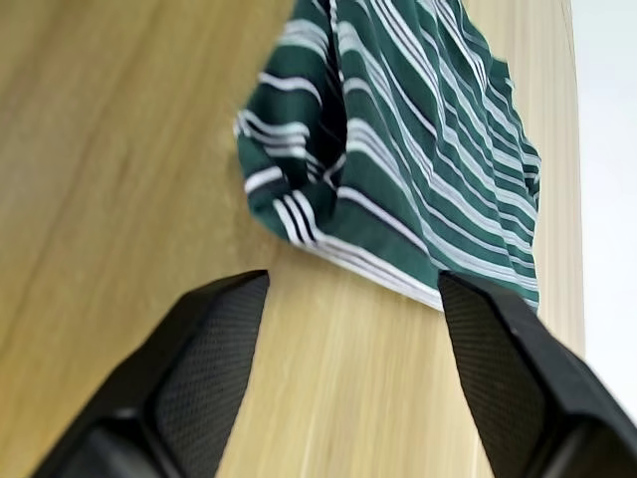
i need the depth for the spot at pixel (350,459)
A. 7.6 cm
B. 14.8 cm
B. 14.8 cm
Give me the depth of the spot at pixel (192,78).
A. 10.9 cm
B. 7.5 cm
A. 10.9 cm
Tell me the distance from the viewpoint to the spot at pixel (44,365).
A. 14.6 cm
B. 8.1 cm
B. 8.1 cm
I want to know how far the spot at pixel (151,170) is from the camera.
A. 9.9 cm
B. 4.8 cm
A. 9.9 cm
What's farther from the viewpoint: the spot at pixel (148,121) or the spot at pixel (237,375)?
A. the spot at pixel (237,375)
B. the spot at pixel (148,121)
B. the spot at pixel (148,121)
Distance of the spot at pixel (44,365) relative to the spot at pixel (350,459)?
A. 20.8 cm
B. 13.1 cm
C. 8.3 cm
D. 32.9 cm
B. 13.1 cm
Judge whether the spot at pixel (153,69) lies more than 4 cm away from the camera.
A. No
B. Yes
B. Yes
